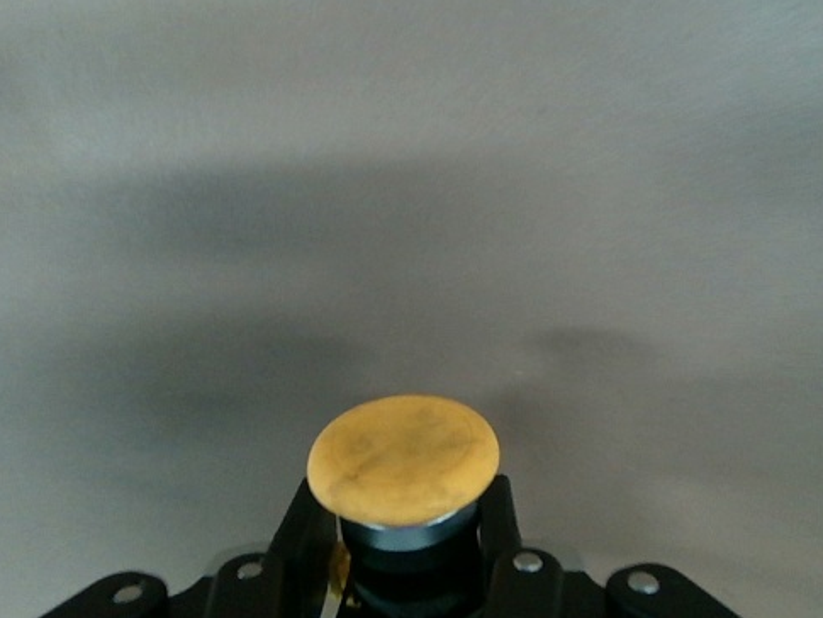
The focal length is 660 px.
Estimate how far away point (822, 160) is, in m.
0.181
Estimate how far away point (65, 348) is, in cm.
24.6
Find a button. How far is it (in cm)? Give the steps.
Pixel: (404, 464)
Endpoints: (307, 460), (499, 460)
Span in pixels = 499 - 307 = 192 px
Physical span ≈ 4.1 cm
Distance = focal length × physical span / span in pixels = 660 × 4.1 / 192 = 14.1 cm
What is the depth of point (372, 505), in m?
0.129
